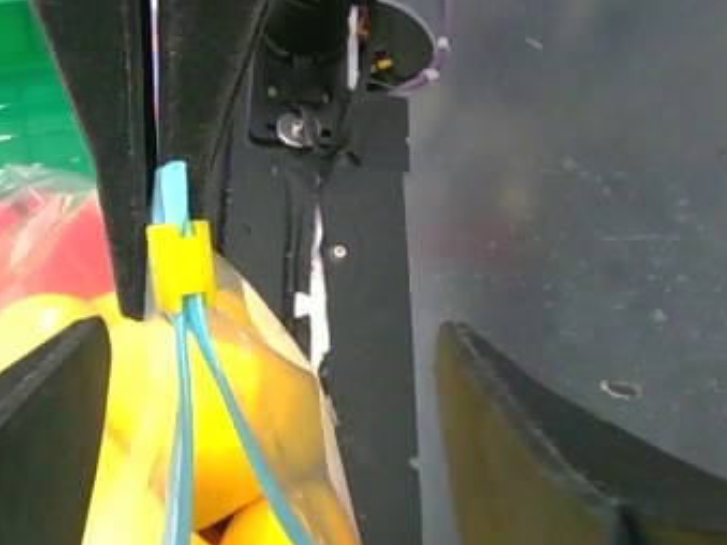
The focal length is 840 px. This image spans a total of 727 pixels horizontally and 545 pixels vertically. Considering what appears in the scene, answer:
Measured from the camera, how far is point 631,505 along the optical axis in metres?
0.071

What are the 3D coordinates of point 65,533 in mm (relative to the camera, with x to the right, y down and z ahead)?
(-43, 38, 121)

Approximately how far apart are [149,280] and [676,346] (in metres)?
0.485

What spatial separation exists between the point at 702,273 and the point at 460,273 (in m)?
0.179

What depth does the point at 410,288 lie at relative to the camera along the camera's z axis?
548mm

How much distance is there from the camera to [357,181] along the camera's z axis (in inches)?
22.69

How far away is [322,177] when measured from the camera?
22.53 inches

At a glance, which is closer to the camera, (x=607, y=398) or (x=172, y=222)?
(x=172, y=222)

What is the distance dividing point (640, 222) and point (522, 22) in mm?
193

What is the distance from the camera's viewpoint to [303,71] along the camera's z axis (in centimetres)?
60.1

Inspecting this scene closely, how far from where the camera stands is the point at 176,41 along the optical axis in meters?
0.129

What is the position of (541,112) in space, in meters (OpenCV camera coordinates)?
(0.134, -0.121, 0.641)

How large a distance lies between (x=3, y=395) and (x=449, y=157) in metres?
0.520

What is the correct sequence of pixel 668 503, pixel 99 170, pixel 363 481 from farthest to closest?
pixel 363 481 → pixel 99 170 → pixel 668 503

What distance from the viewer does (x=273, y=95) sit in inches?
23.15

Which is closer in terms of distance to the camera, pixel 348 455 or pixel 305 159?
pixel 348 455

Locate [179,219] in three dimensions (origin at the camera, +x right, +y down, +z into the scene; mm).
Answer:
(-32, -9, 142)

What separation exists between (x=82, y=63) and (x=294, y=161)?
447mm

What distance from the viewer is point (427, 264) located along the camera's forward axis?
0.559 m

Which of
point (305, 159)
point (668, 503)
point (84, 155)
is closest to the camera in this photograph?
point (668, 503)

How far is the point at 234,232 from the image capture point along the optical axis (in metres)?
0.544

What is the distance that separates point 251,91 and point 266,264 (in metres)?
0.133

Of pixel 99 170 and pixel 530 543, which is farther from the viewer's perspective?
pixel 99 170
